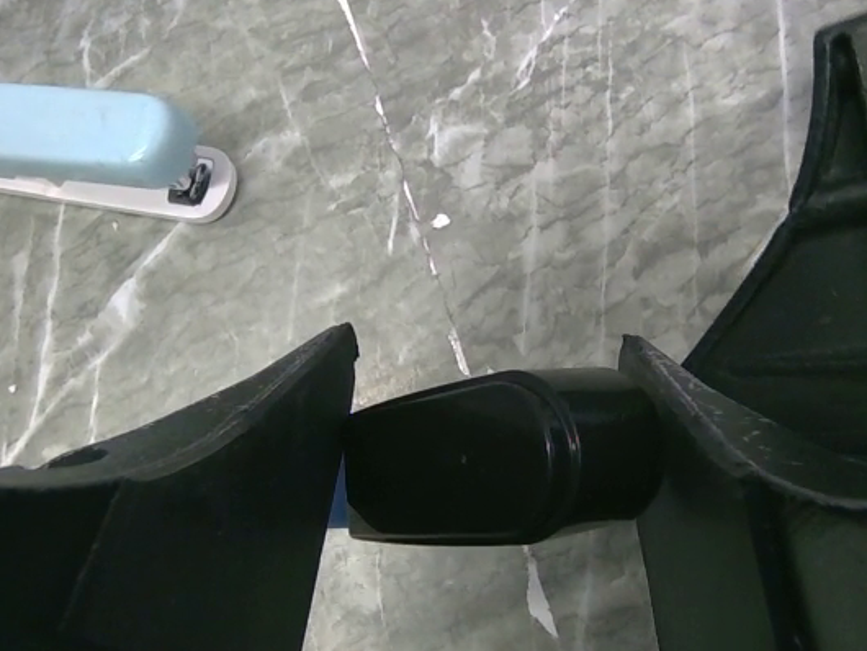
How much further along its pointing direction must the tool tip go to reach the level of the blue stapler located at [89, 148]? I need it in millimetres.
Answer: The along-axis distance from the fingertips to the blue stapler located at [89, 148] works out to 75 mm.
